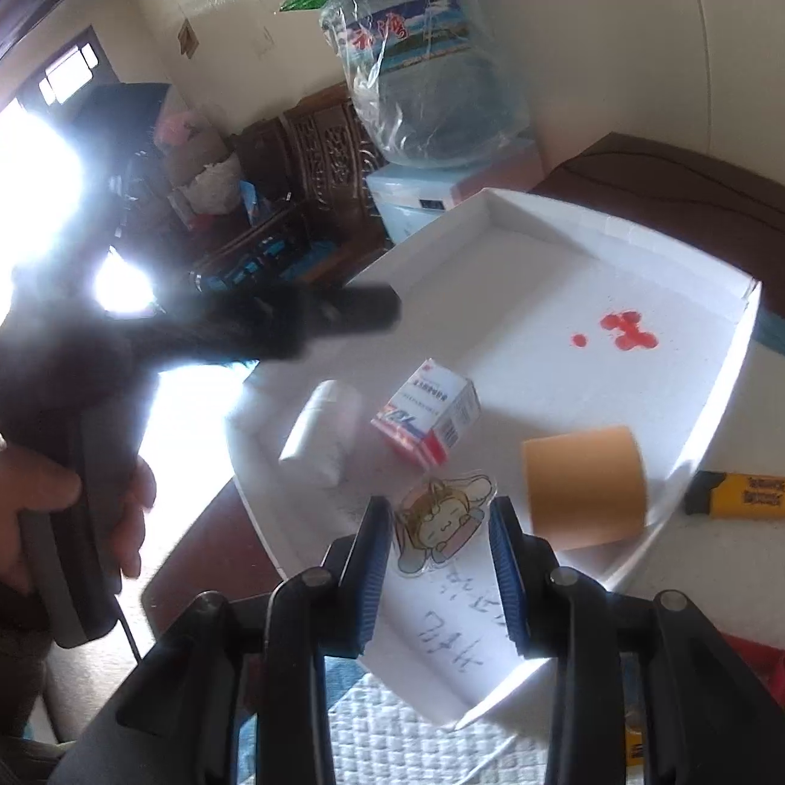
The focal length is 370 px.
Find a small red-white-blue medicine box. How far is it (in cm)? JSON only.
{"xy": [428, 417], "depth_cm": 18.5}
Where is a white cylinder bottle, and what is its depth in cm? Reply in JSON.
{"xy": [322, 435], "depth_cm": 19.6}
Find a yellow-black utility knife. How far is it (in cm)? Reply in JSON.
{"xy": [745, 496], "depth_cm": 13.5}
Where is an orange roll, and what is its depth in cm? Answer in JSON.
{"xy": [585, 487], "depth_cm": 13.2}
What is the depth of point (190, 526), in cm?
23.6
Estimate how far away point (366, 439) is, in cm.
22.9
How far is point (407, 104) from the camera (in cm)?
43.2
